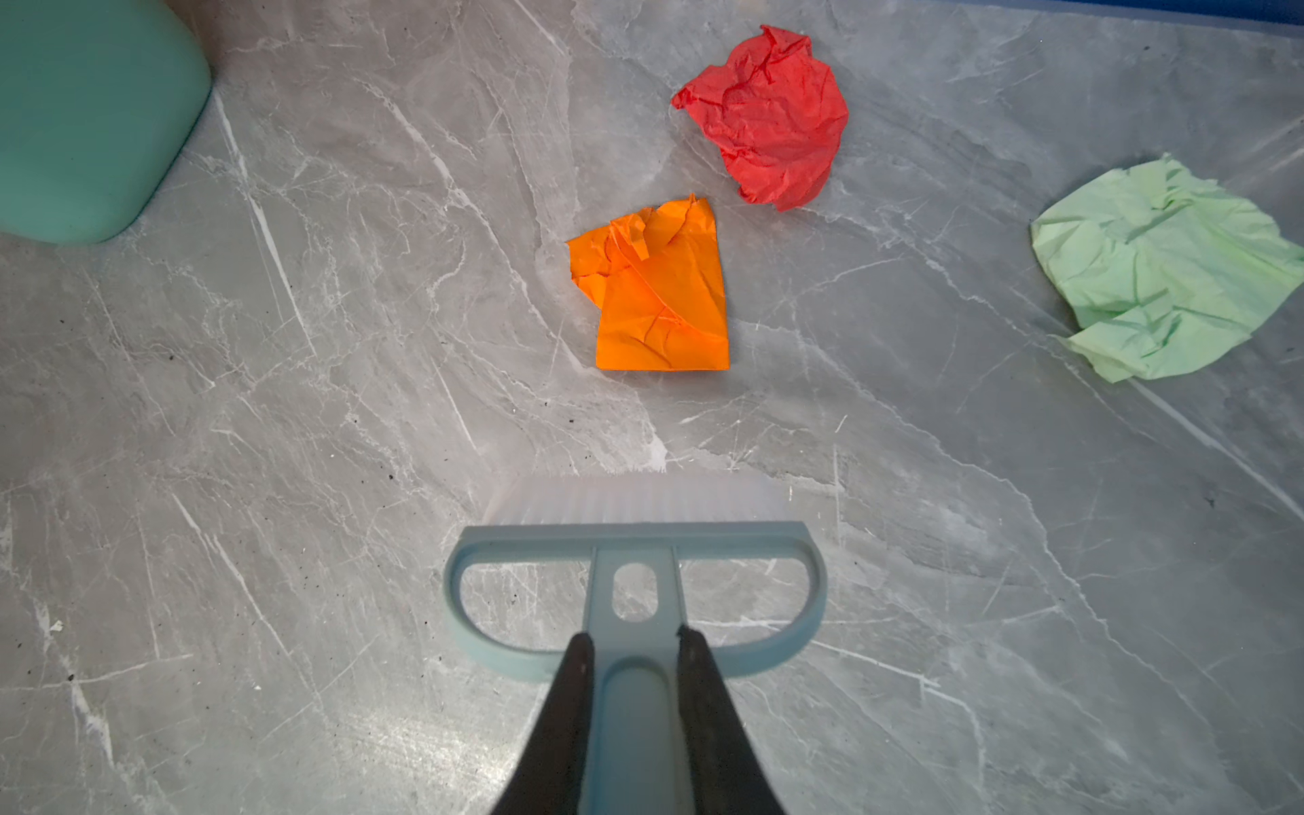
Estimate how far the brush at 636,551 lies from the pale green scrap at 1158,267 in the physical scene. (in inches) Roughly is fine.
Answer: 13 inches.
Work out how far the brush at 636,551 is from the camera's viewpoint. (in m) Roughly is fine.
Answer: 0.11 meters.
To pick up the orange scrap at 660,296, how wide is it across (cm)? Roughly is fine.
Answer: 8 centimeters.
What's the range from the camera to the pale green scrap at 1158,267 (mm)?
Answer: 248 millimeters.
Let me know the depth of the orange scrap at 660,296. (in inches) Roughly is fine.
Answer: 11 inches.
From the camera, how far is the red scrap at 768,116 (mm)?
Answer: 289 millimeters.
